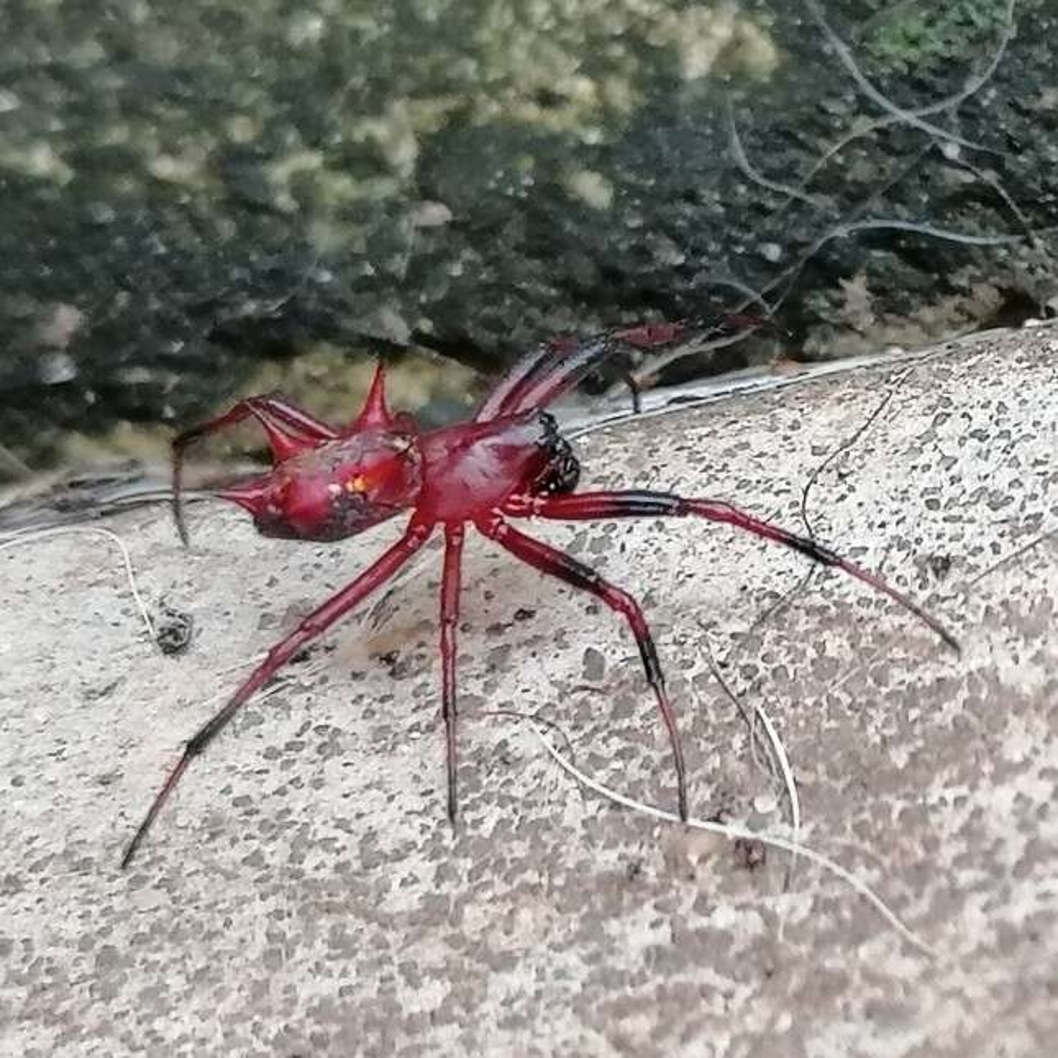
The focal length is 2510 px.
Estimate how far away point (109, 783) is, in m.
0.070
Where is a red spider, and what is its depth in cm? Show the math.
Pixel: (456, 496)
Edge pixels: (181, 522), (935, 620)
Size in the image = √((935 - 181)² + (620 - 522)²) = 760 px
Physical size ≈ 2.2 cm
Distance = focal length × physical size / size in the image = 2510 × 2.2 / 760 = 7.3 cm
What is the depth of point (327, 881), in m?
0.065
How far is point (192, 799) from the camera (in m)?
0.069
